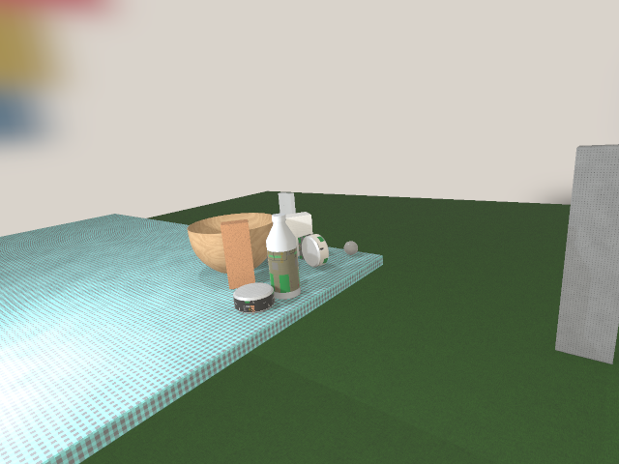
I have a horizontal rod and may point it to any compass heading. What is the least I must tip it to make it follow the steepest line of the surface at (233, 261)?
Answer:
90 degrees
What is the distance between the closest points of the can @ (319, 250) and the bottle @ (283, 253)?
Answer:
114 millimeters
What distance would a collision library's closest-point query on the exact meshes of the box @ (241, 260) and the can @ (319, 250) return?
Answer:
153 millimeters
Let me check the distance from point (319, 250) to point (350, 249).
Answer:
131 millimeters
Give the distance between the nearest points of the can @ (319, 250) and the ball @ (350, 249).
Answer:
87 millimeters
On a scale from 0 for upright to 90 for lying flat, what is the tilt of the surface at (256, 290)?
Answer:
90 degrees
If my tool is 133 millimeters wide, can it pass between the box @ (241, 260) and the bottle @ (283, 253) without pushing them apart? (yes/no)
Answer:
No
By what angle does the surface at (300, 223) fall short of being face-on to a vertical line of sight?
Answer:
90 degrees
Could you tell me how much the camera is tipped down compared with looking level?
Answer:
15 degrees
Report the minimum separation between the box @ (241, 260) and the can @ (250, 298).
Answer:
64 millimeters
